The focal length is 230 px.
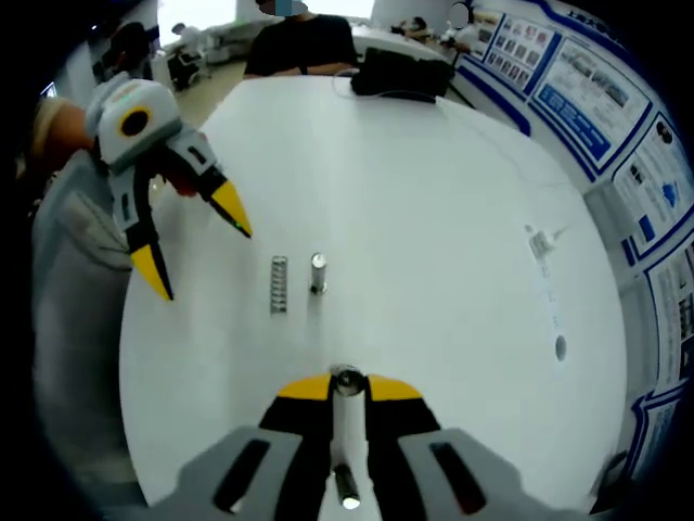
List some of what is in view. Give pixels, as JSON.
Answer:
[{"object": "person", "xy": [305, 45]}]

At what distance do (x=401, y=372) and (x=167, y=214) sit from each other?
1.081 feet

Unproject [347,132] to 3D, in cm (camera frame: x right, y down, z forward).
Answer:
(-0.6, -22.0, 32.6)

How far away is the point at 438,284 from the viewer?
0.233 m

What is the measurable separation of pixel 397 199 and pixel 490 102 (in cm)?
320.2

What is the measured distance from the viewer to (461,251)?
0.847ft

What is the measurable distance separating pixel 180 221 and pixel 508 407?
45.1 cm

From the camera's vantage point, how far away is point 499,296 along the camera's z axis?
24.0 cm

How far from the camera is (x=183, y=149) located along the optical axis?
13.4 cm

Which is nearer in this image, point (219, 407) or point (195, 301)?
point (219, 407)

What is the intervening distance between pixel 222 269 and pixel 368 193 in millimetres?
189

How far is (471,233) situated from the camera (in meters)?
0.274

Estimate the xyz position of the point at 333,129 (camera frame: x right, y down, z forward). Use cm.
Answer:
(-2.9, -22.8, 32.6)

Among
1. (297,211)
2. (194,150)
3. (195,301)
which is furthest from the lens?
(297,211)

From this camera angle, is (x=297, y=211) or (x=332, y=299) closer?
(x=332, y=299)

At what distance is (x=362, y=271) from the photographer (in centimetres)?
22.7

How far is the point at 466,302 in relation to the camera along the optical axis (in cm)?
23.0

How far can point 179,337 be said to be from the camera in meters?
0.168
